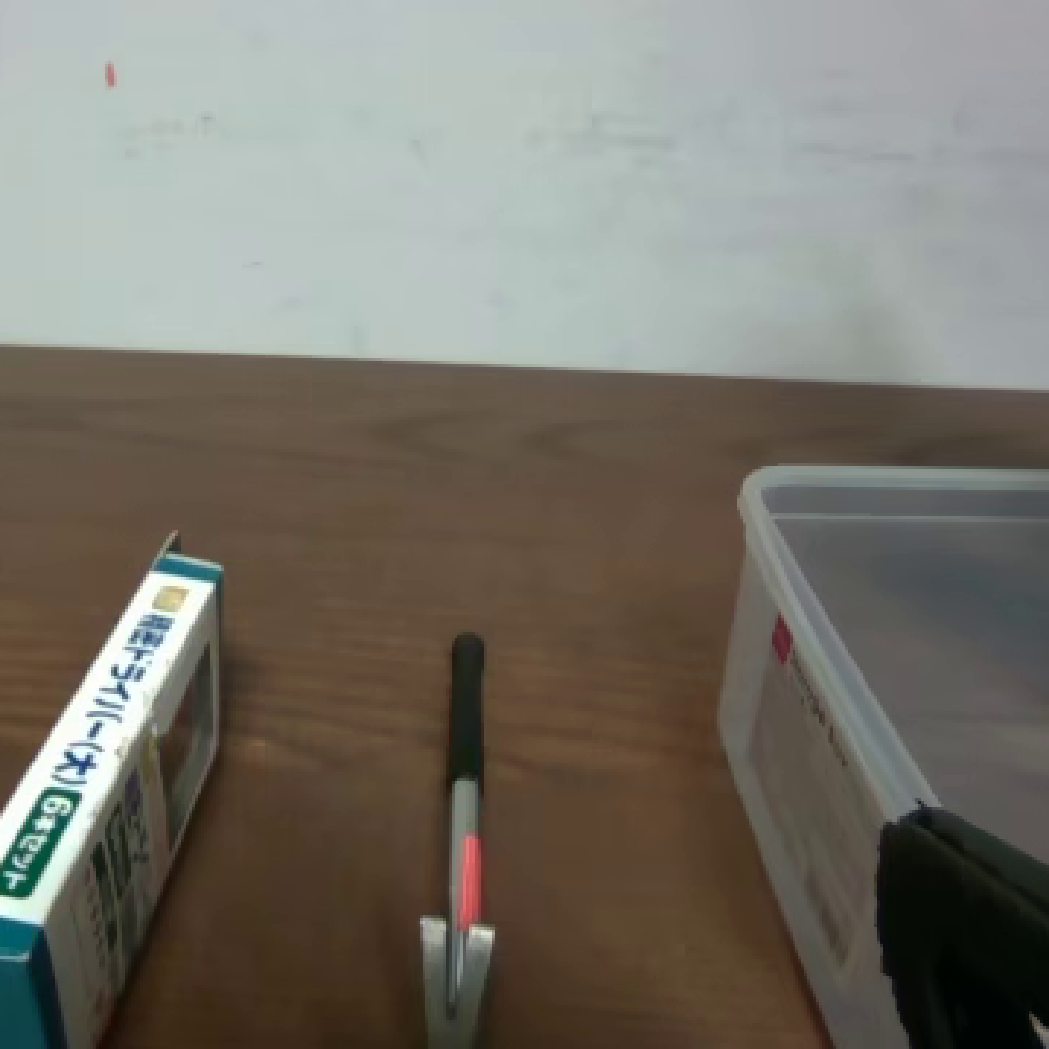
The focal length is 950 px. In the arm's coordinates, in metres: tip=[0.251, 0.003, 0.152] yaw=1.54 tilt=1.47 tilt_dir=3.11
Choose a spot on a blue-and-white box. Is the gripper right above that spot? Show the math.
Blue-and-white box: pixel (65, 849)
Spot straight below the gripper: below the image
Offset right in the image ≈ -0.071 m
Offset up in the image ≈ 0.072 m
Image right, in the arm's axes = (cos(yaw), sin(yaw)) = (cos(1.54), sin(1.54)) = (0.031, 1.000)
Image up, in the arm's axes = (-sin(yaw), cos(yaw)) = (-1.000, 0.031)
Move = offset right · image right + offset up · image up = -0.071 · (0.031, 1.000) + 0.072 · (-1.000, 0.031) = (-0.074, -0.069) m
New position = tip + move = (0.251, 0.003) + (-0.074, -0.069) = (0.177, -0.066) m
Length of the move = √((-0.074)² + (-0.069)²) = 0.101 m
Lined up (within 0.02 m)? 0.101 ≥ 0.02, so no
